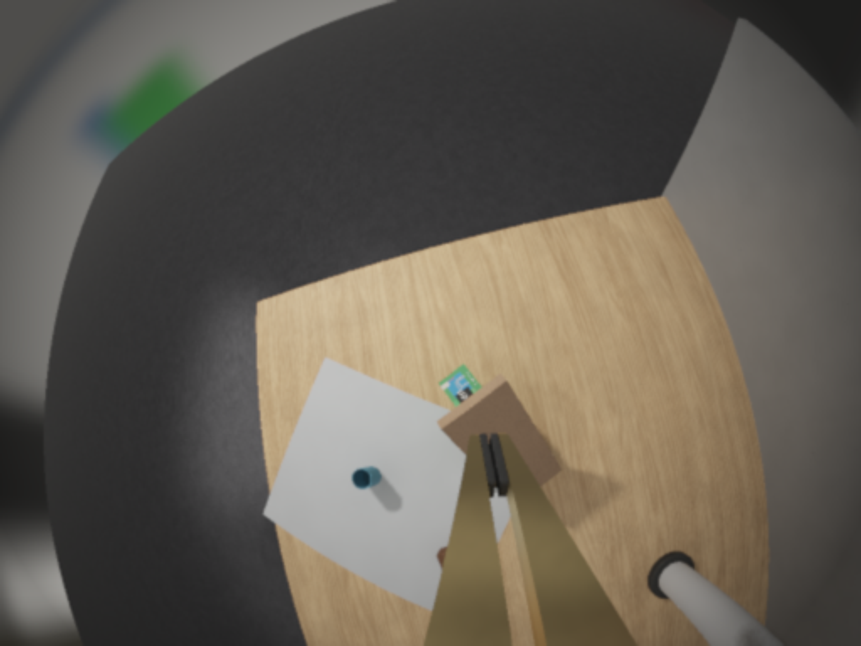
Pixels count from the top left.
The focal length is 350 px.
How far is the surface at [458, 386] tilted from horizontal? approx. 0 degrees
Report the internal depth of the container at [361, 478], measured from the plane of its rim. approx. 0.044 m
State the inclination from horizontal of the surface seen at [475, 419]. approx. 48 degrees
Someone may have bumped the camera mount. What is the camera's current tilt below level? approx. 68 degrees
